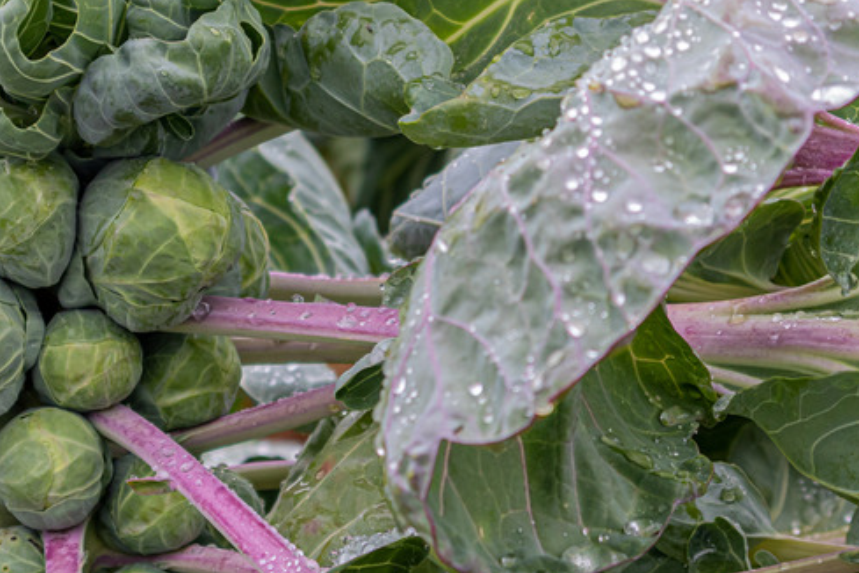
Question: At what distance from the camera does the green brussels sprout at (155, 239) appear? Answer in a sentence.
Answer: The camera is separated from the green brussels sprout at (155, 239) by 48.6 centimetres.

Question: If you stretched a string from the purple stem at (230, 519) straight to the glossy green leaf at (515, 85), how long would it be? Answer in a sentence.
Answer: distance from the purple stem at (230, 519) to the glossy green leaf at (515, 85) is roughly 13.4 centimetres

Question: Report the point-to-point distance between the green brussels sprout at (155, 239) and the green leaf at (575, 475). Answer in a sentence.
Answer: The Euclidean distance from the green brussels sprout at (155, 239) to the green leaf at (575, 475) measures 12.4 centimetres.

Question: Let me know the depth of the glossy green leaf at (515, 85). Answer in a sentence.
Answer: The camera's distance to the glossy green leaf at (515, 85) comes out to 47.4 centimetres.

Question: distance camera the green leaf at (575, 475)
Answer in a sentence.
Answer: Measured from the camera, the green leaf at (575, 475) is 45.9 centimetres away.

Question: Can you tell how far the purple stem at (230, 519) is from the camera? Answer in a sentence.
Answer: The estimated depth of the purple stem at (230, 519) from the camera is 47.6 centimetres.

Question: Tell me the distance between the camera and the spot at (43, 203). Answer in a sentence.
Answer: Seen from the camera, the spot at (43, 203) lies at a depth of 48.6 centimetres.

